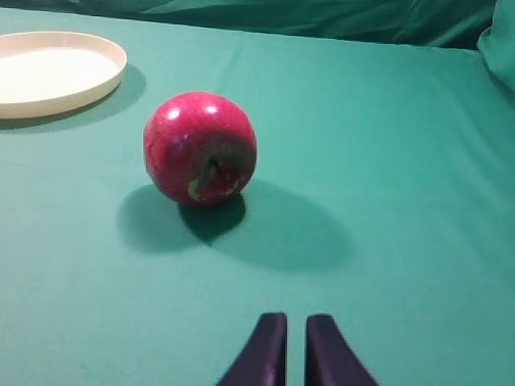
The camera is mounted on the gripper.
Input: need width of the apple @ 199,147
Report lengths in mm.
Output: ~76 mm
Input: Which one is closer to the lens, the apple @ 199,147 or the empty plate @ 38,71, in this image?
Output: The apple
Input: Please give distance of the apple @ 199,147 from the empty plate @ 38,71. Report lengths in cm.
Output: ~31.3 cm
